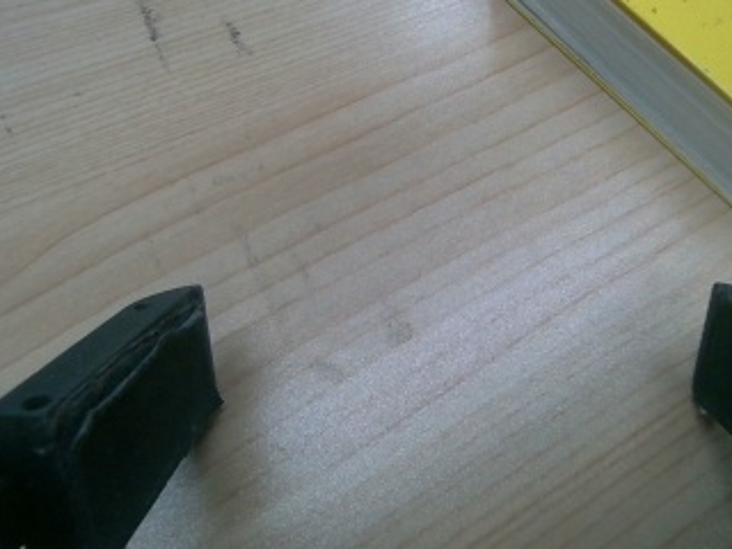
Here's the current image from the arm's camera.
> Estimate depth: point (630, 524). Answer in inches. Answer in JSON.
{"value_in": 3.3}
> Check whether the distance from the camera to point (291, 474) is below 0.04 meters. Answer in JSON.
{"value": false}
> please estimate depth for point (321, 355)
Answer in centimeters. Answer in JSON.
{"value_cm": 10.2}
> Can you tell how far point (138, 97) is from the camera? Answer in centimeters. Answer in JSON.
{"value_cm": 13.7}
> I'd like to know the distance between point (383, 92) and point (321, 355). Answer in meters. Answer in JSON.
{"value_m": 0.073}
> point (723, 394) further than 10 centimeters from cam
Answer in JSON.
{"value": false}
